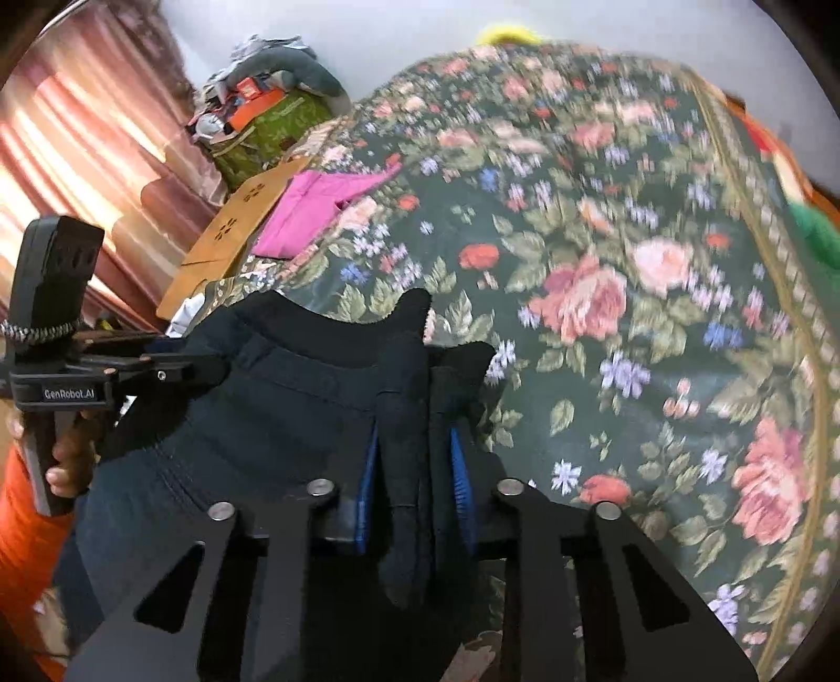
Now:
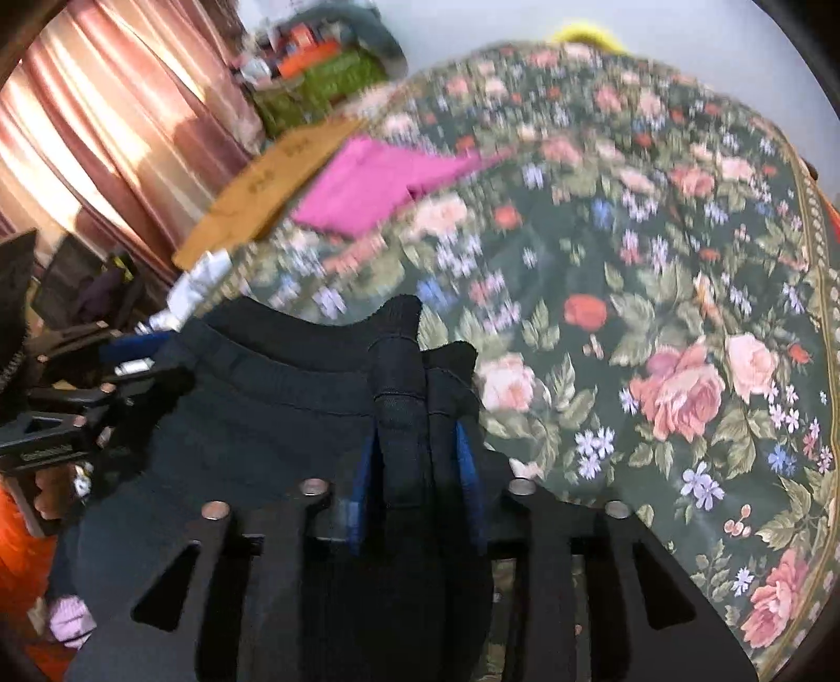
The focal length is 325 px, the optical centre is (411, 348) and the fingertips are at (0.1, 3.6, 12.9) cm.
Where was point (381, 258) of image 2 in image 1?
[312, 257]
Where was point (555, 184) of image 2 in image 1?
[446, 167]
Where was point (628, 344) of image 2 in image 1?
[523, 272]
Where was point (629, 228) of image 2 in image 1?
[513, 183]
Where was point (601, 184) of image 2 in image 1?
[488, 156]
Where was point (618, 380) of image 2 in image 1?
[515, 302]
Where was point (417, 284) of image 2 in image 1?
[341, 270]
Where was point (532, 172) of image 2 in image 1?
[427, 163]
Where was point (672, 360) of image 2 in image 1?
[568, 275]
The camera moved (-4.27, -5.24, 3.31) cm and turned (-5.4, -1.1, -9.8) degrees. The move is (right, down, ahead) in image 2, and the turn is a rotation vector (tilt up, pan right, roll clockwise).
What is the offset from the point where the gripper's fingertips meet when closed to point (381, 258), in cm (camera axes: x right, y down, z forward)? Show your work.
Match in image 1: (312, 257)
Lens distortion: too large to triangulate
Depth ≈ 23.3 cm
Right of the camera ≈ -2.2 cm
Down from the camera ≈ -6.7 cm
From the fingertips = (right, down, depth) - fingertips = (-2.2, -6.7, 23.3) - (0.1, 3.6, 12.9) = (-2.3, -10.3, 10.4) cm
If I closed now, would that point be between the fingertips? no
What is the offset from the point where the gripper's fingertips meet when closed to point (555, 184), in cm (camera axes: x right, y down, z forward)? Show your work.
Match in image 1: (446, 167)
Lens distortion: too large to triangulate
Depth ≈ 20.4 cm
Right of the camera ≈ 10.9 cm
Down from the camera ≈ -12.3 cm
From the fingertips = (right, down, depth) - fingertips = (10.9, -12.3, 20.4) - (0.1, 3.6, 12.9) = (10.8, -15.9, 7.5) cm
If I closed now, would that point be between the fingertips? no
